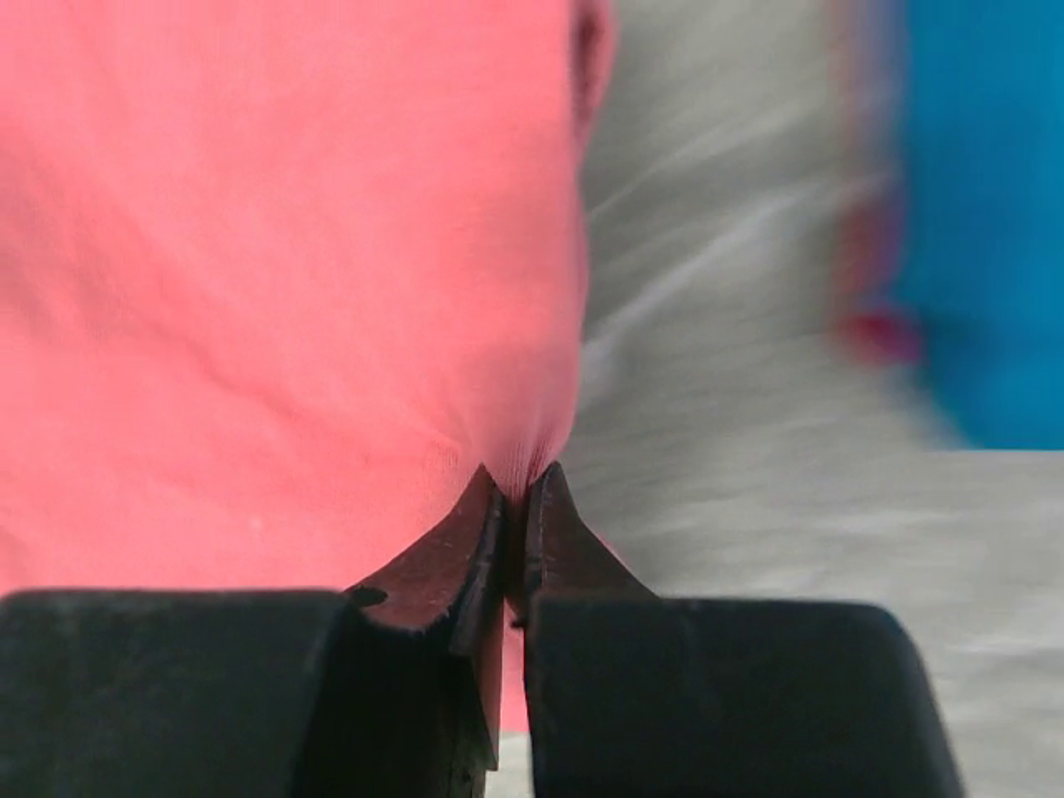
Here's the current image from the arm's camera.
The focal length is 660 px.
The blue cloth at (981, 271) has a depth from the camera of 152 mm.
